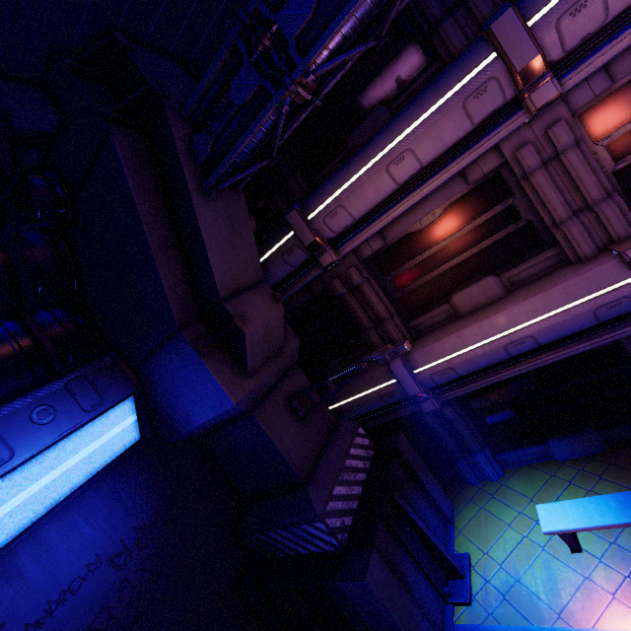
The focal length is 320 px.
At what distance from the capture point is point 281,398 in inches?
288

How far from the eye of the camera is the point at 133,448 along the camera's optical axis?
7180 mm

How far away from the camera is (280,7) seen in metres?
4.51

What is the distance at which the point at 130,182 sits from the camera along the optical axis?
5164 mm

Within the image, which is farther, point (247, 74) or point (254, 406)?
point (254, 406)

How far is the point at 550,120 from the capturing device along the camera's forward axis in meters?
6.02

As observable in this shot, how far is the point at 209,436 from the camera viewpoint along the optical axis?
7348 millimetres

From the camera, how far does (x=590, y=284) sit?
6.07 metres

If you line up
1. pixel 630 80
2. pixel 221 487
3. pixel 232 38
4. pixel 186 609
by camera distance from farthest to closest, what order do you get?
pixel 221 487 > pixel 186 609 > pixel 630 80 > pixel 232 38

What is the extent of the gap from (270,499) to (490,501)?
599 cm

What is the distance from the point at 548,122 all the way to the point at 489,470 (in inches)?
339

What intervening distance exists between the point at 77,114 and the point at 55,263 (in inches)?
108

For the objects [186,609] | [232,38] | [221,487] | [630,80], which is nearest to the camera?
[232,38]

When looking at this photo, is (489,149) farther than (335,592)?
Yes

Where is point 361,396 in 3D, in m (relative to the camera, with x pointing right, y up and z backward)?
(1.30, -2.31, -8.96)

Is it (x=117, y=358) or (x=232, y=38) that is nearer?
(x=232, y=38)

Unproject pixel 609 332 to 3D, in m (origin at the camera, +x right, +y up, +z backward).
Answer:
(6.02, -0.35, -6.45)

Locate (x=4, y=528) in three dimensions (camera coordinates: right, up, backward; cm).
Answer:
(-507, -348, -514)

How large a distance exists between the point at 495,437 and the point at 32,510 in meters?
10.8

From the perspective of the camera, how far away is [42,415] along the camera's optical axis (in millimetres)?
5523

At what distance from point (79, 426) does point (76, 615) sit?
3172 mm

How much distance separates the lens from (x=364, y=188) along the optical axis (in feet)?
23.0

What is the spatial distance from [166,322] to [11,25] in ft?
15.0
